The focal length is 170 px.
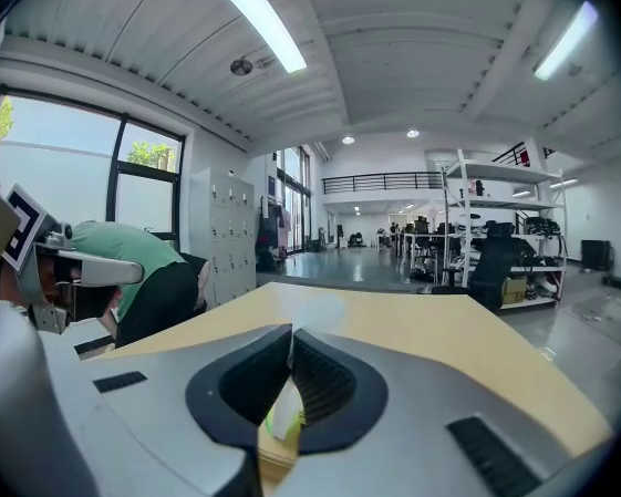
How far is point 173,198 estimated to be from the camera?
177.8 centimetres

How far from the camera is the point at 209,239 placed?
170.1 cm

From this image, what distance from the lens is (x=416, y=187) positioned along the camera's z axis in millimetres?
3888

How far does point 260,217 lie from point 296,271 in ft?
4.021

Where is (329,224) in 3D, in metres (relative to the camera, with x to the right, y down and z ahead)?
(0.578, -0.743, 5.080)

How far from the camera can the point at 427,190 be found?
12.546 ft

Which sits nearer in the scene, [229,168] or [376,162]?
[229,168]

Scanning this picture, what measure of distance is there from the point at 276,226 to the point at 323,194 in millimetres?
2101

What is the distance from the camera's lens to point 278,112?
1962mm

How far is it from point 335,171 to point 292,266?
296.4 centimetres

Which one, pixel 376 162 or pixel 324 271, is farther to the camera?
pixel 376 162

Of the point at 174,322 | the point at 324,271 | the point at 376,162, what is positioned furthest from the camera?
the point at 376,162

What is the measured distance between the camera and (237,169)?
255.6 cm

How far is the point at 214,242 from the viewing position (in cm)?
176.2

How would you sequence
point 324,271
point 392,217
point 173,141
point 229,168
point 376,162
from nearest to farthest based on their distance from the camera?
point 173,141 < point 229,168 < point 324,271 < point 376,162 < point 392,217

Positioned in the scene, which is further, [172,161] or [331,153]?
[331,153]

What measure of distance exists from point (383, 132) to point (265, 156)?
2390 millimetres

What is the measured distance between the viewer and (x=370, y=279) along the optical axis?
2.491 metres

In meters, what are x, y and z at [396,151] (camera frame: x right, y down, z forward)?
(2.316, -2.553, 3.836)

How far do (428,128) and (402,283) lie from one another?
7.511 feet

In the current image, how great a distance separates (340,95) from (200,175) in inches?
74.44

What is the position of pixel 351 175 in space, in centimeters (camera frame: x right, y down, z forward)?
(114.4, -200.3, 435.5)

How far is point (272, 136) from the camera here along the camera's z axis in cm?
250.4
